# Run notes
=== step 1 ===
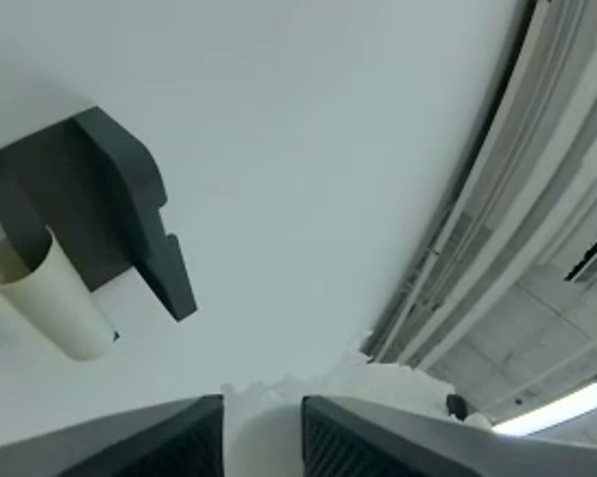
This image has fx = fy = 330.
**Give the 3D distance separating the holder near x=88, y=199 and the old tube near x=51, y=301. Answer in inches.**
4.8 inches.

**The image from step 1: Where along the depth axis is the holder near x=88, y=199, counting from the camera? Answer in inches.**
9.8 inches.

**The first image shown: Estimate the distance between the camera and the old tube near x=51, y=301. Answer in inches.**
6.2 inches.

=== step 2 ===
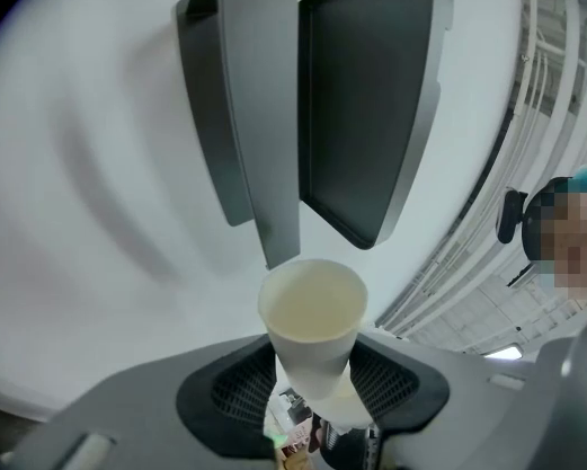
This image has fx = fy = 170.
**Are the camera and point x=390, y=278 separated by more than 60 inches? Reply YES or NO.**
NO.

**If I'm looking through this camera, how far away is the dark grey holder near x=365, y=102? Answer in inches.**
3.1 inches.

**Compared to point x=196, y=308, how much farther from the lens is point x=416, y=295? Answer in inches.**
64.3 inches.

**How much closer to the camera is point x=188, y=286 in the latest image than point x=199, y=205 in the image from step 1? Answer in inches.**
7.6 inches.

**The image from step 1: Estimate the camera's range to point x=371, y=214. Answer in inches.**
34.8 inches.

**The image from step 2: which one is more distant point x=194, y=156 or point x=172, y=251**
Point x=172, y=251.

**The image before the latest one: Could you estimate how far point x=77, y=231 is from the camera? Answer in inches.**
10.1 inches.

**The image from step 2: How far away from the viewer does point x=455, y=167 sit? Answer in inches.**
15.8 inches.

